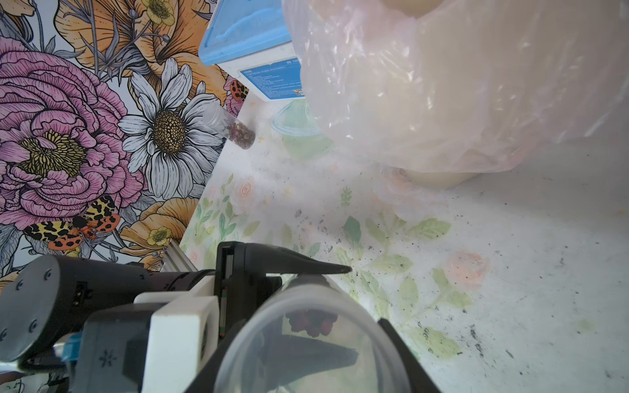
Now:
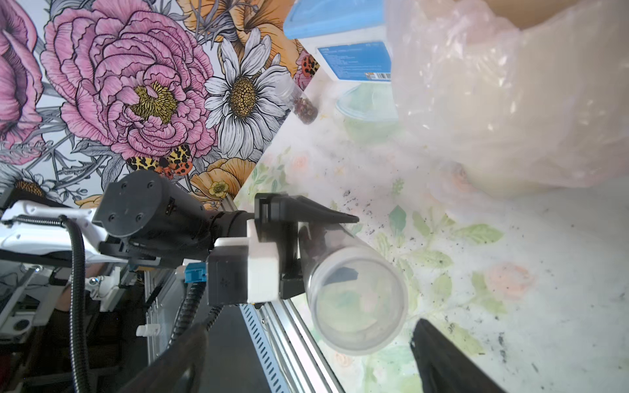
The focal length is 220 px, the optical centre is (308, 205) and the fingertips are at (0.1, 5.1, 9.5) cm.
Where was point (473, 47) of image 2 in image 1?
[373, 42]
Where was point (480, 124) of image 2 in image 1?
[401, 125]
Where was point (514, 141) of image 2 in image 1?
[439, 138]
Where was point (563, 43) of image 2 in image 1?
[461, 28]
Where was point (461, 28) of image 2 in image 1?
[356, 22]
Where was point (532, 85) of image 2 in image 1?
[440, 77]
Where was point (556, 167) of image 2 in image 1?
[482, 155]
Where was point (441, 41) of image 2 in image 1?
[340, 40]
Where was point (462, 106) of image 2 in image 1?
[378, 109]
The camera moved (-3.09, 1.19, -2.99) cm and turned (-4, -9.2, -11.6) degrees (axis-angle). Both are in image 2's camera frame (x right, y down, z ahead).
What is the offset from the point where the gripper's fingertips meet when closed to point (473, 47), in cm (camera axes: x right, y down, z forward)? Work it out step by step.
In image 1: (373, 42)
Lens distortion: small
Without the rotation = (373, 42) rotated by (4, 9.2, 11.6) degrees = (457, 25)
Disparity in y = 25 − 47 = -22 px
Pixels from centre = 25 − 205 = -180 px
Depth = (focal length × move down − pixels from centre × move ahead) / disparity = (220 × 1.19 − (-180) × (-2.99)) / (-22) = (261.8 − 538.2) / (-22) = -276.4 / (-22) = 12.6 cm
Right of the camera ≈ 9.5 cm
Down from the camera ≈ -8.5 cm
Offset = (right, down, depth) − fingertips = (9.5, -8.5, 12.6) − (0.1, 5.1, 9.5) = (9.4, -13.6, 3.1) cm
Would the fingertips close on that exact spot? no
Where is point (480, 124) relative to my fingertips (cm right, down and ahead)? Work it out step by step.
In image 1: (401, 125)
Lens distortion: small, but non-square pixels can throw off triangulation
Estimated depth ≈ 14.9 cm
Right of the camera ≈ 11.6 cm
Down from the camera ≈ -5.1 cm
Offset = (right, down, depth) − fingertips = (11.6, -5.1, 14.9) − (0.1, 5.1, 9.5) = (11.5, -10.2, 5.4) cm
Would the fingertips close on that exact spot? no
